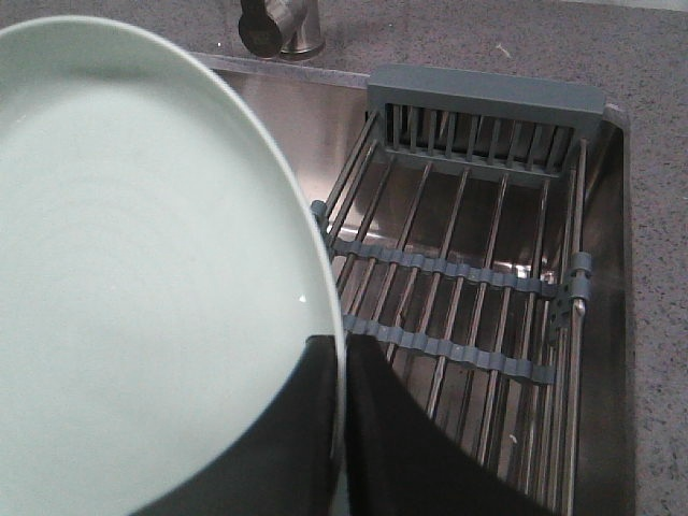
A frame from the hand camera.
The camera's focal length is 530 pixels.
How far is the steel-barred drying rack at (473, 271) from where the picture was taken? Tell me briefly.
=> Estimated at 364 mm.
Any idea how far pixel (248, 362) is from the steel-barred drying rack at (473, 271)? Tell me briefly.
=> I'd say 247 mm.
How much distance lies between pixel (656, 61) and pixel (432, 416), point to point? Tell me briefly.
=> approx 364 mm
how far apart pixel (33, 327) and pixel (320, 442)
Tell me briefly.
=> approx 125 mm
